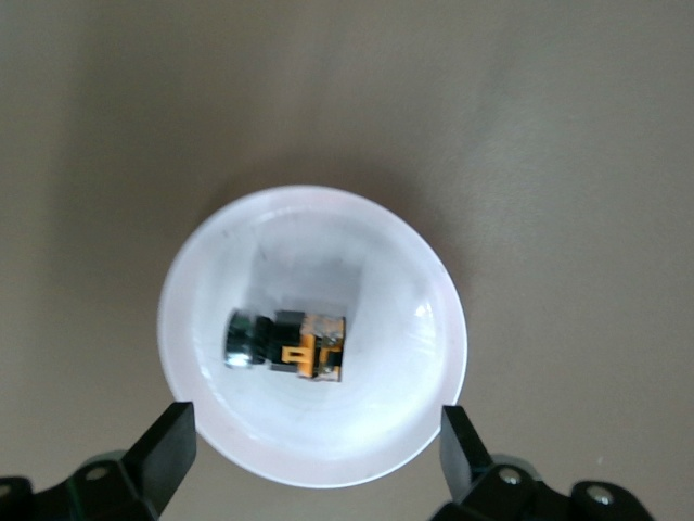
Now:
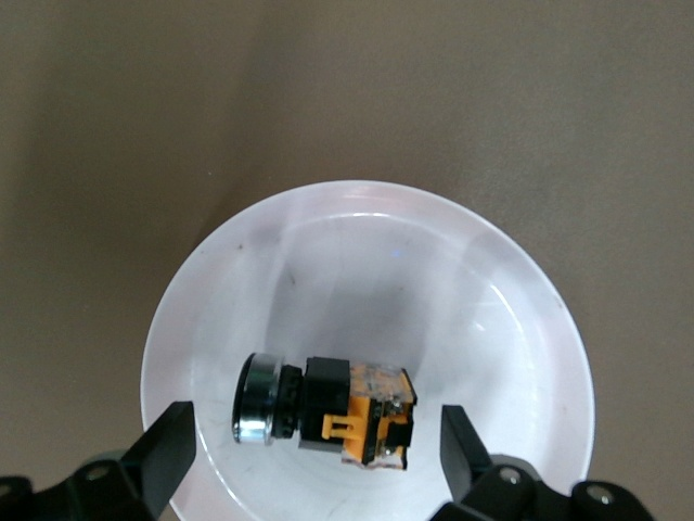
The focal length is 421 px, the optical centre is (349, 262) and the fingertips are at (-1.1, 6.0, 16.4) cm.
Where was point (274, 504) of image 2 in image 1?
[259, 414]
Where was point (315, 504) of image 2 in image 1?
[287, 413]
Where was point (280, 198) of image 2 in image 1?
[251, 199]
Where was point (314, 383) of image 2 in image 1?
[277, 327]
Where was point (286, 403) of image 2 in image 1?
[259, 340]
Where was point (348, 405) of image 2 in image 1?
[299, 340]
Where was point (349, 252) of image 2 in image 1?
[303, 235]
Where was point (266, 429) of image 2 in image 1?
[246, 358]
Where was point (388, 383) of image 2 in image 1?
[329, 326]
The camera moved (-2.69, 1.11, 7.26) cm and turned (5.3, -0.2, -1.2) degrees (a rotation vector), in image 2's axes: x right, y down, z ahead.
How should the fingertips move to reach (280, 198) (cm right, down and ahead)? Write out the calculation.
In image 1: (251, 199)
Lens distortion: small
With the camera's turn undone = (251, 199) rotated by (-5.3, 0.2, 1.2) degrees = (254, 236)
Shift in y = 236 - 198 = 38 px
Pixels from centre = 236 - 262 = -26 px
Depth = (focal length · move down - pixels from centre · move ahead) / shift = (421 · 1.11 - (-26) · 7.26) / 38 = (467.31 - (-188.76)) / 38 = 656.07 / 38 = 17.3 cm
Right of the camera = (x - centre x) · depth / focal length = (280 - 349) · 17.3 / 421 = -2.8 cm
Down from the camera = (y - centre y) · depth / focal length = (198 - 262) · 17.3 / 421 = -2.6 cm
Offset = (right, down, depth) - fingertips = (-2.8, -2.6, 17.3) - (-1.1, 6.0, 16.4) = (-1.7, -8.6, 0.9) cm
Between the fingers? no
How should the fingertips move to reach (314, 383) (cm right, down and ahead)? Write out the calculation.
In image 1: (277, 327)
Lens distortion: small
With the camera's turn undone = (277, 327) rotated by (-5.3, 0.2, 1.2) degrees = (275, 366)
Shift in x = 275 - 314 = -39 px
Pixels from centre = 275 - 349 = -74 px
Depth = (focal length · move right - pixels from centre · move ahead) / shift = (421 · (-2.69) - (-74) · 7.26) / (-39) = (-1132.49 - (-537.24)) / (-39) = -595.25 / (-39) = 15.3 cm
Right of the camera = (x - centre x) · depth / focal length = (314 - 349) · 15.3 / 421 = -1.3 cm
Down from the camera = (y - centre y) · depth / focal length = (383 - 262) · 15.3 / 421 = 4.4 cm
Offset = (right, down, depth) - fingertips = (-1.3, 4.4, 15.3) - (-1.1, 6.0, 16.4) = (-0.2, -1.6, -1.1) cm
Between the fingers? maybe
